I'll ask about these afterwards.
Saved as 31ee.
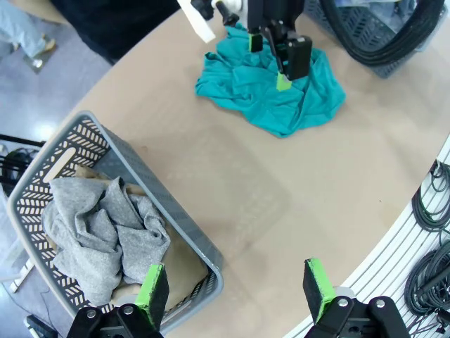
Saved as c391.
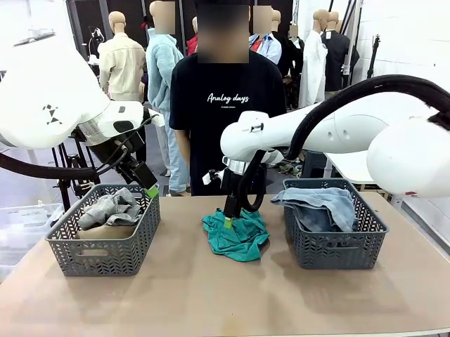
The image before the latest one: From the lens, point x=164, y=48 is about 45 cm away.
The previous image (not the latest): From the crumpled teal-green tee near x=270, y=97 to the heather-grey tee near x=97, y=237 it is 32 cm.
